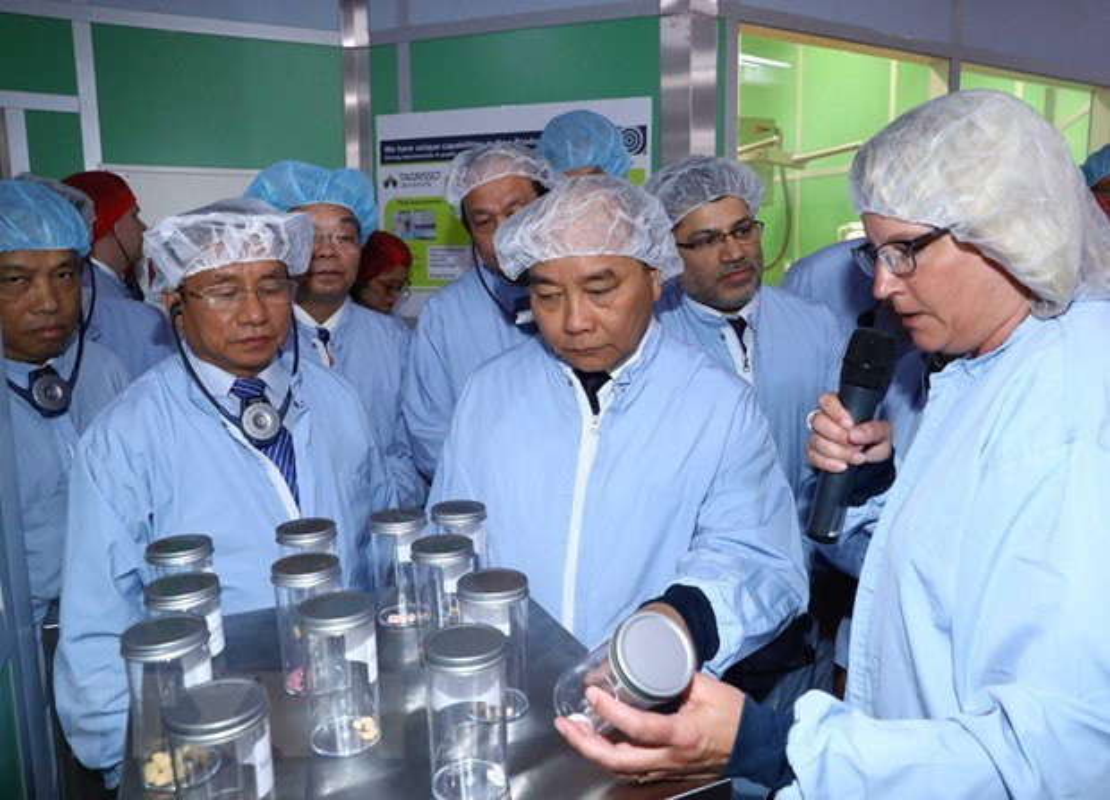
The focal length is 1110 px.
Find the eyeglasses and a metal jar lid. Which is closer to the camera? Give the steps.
Eyeglasses: pixel (240, 294), depth ≈ 142.3 cm
Metal jar lid: pixel (217, 711), depth ≈ 80.8 cm
Comparison: 80.8 < 142.3
Closer: metal jar lid
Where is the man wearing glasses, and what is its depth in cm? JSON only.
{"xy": [206, 451], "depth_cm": 134.2}
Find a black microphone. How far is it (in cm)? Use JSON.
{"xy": [862, 408], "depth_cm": 118.4}
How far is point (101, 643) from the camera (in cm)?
119.3
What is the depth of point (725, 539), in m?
1.25
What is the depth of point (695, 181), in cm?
194.0
